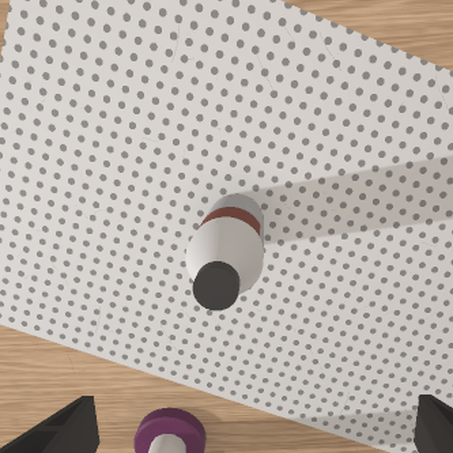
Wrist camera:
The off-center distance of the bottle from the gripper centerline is 2.0 cm to the left.
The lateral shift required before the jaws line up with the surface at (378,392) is 15.3 cm to the right.
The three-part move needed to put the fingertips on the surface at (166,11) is 8.4 cm to the left, 18.2 cm up and 33.9 cm forward.
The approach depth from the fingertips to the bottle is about 17.8 cm.
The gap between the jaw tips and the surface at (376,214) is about 36.0 cm.
